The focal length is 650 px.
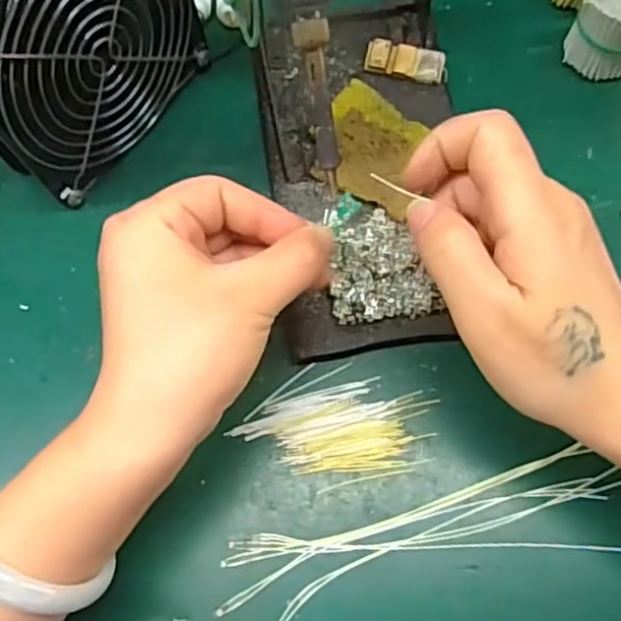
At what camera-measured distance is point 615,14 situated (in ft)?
1.055

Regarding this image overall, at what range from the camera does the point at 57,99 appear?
0.307 meters

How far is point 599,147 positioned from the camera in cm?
34.9

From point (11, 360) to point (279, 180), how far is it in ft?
0.532

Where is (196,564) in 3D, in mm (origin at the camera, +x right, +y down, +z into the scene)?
(-51, 116, 289)

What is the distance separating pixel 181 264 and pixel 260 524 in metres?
0.129

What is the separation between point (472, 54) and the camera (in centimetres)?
37.8

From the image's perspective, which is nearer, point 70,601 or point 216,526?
point 70,601

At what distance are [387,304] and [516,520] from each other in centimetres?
11.6

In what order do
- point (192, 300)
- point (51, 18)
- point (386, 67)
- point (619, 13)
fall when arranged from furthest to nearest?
1. point (386, 67)
2. point (619, 13)
3. point (51, 18)
4. point (192, 300)

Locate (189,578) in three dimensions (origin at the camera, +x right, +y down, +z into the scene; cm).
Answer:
(-5.4, 12.1, 28.8)

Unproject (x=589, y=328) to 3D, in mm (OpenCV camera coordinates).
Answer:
(94, 7, 215)

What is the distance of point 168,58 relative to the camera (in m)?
0.349

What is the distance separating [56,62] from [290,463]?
0.203 metres

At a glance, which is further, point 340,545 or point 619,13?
point 619,13

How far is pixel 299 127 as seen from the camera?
0.354 metres

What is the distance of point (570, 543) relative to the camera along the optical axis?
280mm

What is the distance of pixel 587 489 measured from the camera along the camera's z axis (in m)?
0.284

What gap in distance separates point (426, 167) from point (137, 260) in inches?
4.41

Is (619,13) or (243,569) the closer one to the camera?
(243,569)

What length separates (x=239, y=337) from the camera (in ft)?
0.774

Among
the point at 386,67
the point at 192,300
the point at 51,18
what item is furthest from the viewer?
the point at 386,67

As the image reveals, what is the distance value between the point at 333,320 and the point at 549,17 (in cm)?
22.1
